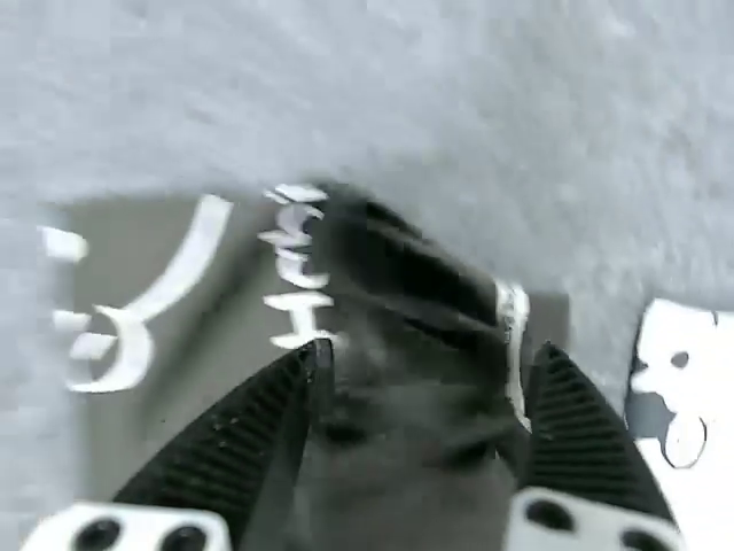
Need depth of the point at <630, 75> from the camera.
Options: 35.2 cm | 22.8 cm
22.8 cm

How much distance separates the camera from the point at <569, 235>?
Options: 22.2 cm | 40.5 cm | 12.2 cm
22.2 cm

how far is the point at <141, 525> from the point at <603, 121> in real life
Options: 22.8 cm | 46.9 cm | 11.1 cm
22.8 cm

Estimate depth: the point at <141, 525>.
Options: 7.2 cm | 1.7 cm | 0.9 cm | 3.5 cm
7.2 cm

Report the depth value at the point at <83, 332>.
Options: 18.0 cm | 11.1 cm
18.0 cm

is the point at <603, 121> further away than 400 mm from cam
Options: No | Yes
No

